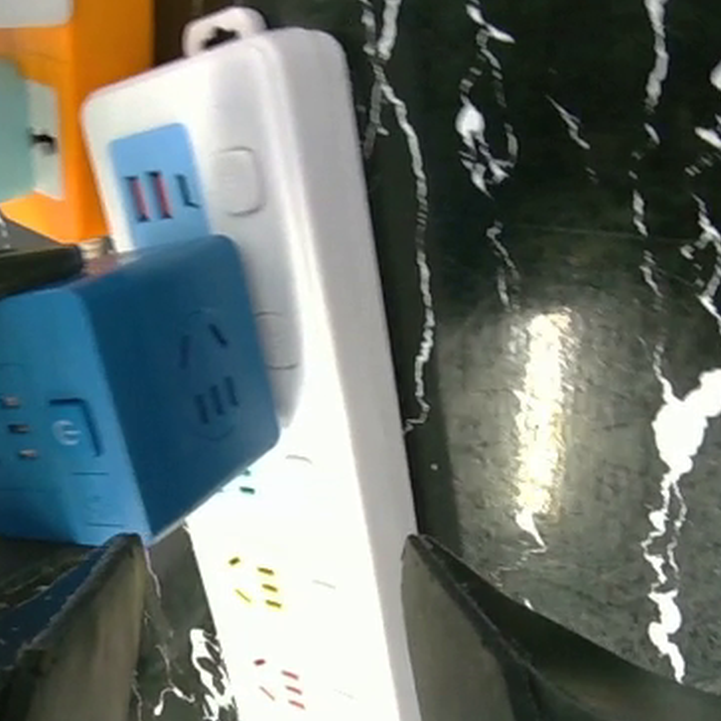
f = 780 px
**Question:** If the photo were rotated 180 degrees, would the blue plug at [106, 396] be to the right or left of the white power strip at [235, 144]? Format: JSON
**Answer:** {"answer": "right"}

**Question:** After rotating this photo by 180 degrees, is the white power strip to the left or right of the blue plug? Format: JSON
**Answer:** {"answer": "left"}

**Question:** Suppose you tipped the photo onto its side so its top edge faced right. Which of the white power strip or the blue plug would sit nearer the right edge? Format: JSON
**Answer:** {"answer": "the white power strip"}

